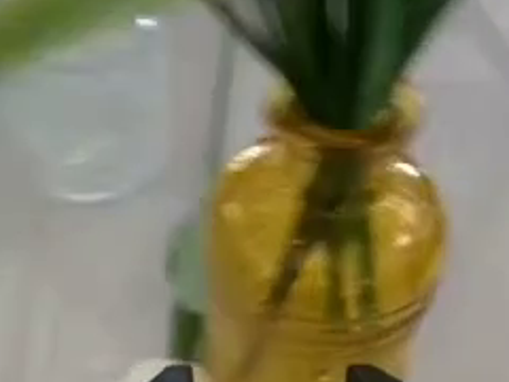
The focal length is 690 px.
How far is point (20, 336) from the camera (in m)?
0.270
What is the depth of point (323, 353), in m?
0.182
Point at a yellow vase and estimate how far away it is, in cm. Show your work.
Location: (329, 211)
Endpoints: (211, 274), (436, 283)
Size in the image = sqrt((436 - 211)**2 + (283 - 274)**2) = 225 px
Physical size ~ 5.8 cm
Depth = focal length * physical size / size in the image = 690 * 5.8 / 225 = 17.8 cm
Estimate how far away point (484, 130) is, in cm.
34.7
